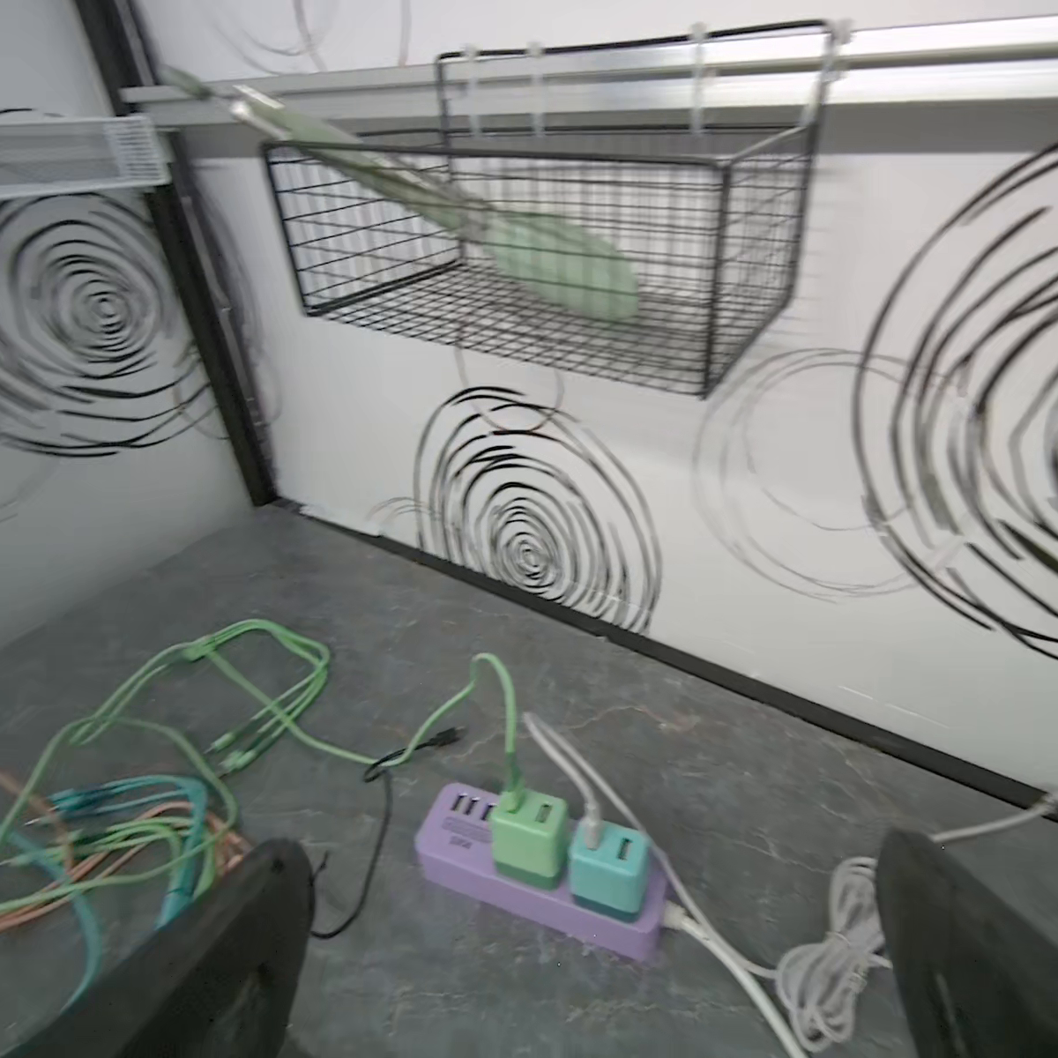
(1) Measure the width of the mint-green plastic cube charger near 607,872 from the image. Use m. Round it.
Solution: Approximately 0.04 metres.
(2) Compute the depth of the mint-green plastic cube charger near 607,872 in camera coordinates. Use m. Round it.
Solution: Approximately 0.32 metres.
